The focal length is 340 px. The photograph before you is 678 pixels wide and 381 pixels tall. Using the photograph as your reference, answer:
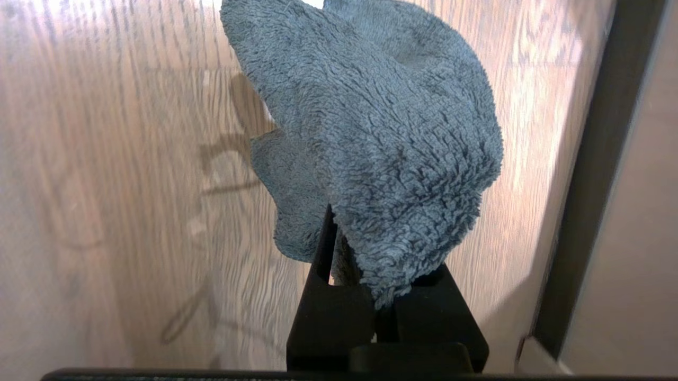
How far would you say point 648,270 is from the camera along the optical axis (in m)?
0.38

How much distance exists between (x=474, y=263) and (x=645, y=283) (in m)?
0.19

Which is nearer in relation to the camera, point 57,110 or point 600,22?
point 57,110

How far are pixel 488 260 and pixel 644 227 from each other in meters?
0.18

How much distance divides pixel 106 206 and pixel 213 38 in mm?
200

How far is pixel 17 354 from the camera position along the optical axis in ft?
1.23

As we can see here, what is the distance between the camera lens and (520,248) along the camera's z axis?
50.0 centimetres

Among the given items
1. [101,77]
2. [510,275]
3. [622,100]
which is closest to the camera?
[101,77]

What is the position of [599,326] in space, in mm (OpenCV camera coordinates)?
(331, 171, 437)

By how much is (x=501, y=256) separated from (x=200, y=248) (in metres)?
0.41

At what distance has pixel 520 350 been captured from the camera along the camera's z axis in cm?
55.3

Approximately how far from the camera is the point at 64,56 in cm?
29.5

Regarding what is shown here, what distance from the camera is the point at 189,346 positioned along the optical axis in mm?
424

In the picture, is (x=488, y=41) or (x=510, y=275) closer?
(x=488, y=41)

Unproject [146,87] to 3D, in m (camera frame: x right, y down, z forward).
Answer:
(-0.184, -0.101, 0.318)

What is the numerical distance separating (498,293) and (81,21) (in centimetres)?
59.8

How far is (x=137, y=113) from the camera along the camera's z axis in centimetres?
32.4

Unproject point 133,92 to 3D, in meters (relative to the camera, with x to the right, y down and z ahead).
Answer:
(-0.196, -0.095, 0.317)

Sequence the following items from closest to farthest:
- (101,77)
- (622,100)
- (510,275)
1. (101,77)
2. (622,100)
3. (510,275)

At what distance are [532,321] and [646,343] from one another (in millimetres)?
161

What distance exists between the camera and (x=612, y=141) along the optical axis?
0.40m

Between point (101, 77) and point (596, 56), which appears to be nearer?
point (101, 77)

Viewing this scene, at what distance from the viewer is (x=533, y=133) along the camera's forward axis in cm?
43.8
